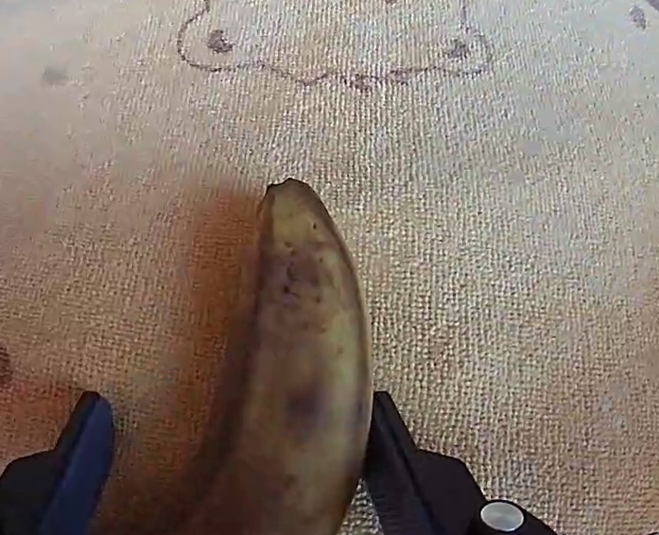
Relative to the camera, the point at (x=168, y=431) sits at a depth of 12.0 cm.
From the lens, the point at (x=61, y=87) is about 16.1 cm away.
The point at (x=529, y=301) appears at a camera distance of 13.9 cm.
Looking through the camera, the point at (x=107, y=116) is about 15.7 cm away.
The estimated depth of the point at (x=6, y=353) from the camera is 12.3 cm.
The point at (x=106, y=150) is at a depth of 15.2 cm.
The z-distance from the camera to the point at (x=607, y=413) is 12.8 cm.
